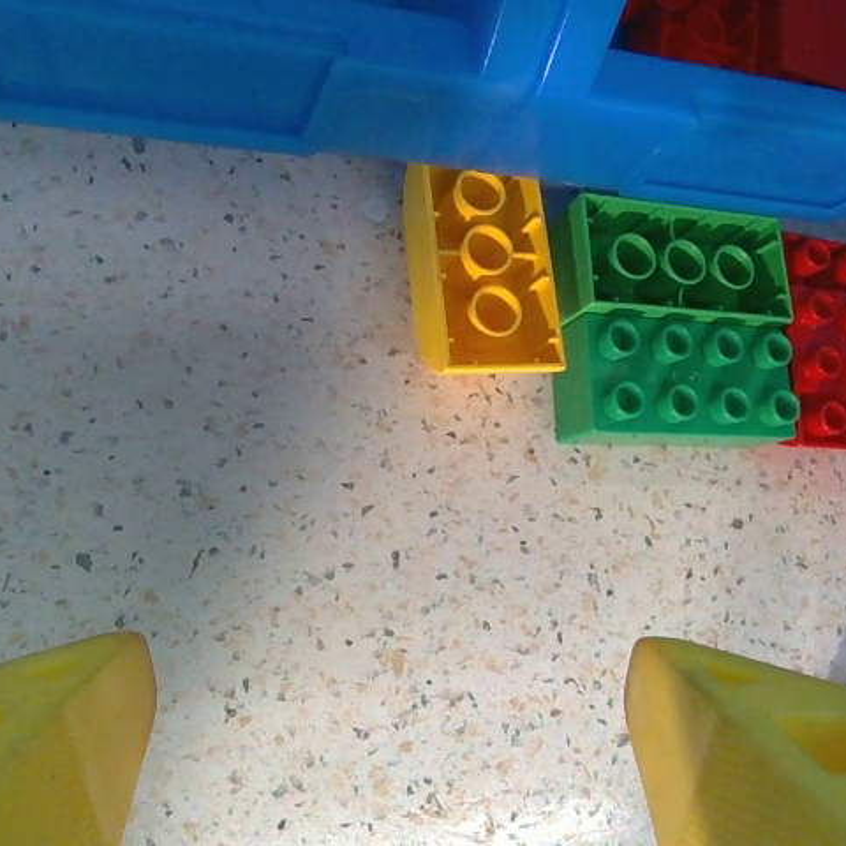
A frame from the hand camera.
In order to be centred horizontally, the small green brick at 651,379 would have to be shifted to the left.
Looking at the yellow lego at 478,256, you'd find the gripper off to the left in this shot.
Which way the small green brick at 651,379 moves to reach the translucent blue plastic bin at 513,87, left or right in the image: left.
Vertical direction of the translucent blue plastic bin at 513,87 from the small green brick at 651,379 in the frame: up
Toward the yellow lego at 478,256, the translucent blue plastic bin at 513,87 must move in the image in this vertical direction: down.
